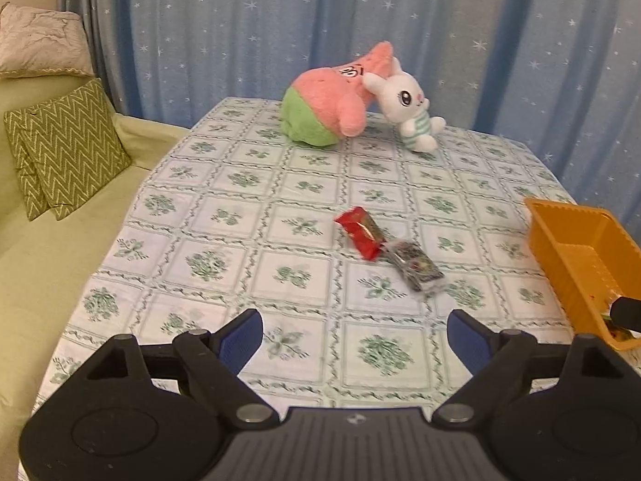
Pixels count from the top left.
| required jaw opening for the red snack packet located at (363, 231) | 3 cm |
| depth to the orange plastic tray located at (591, 264) | 47 cm |
| the red snack packet located at (363, 231) longest dimension | 6 cm |
| range the red snack packet located at (363, 231) to the orange plastic tray located at (591, 264) | 39 cm |
| the red snack packet located at (363, 231) distance from lens | 40 cm |
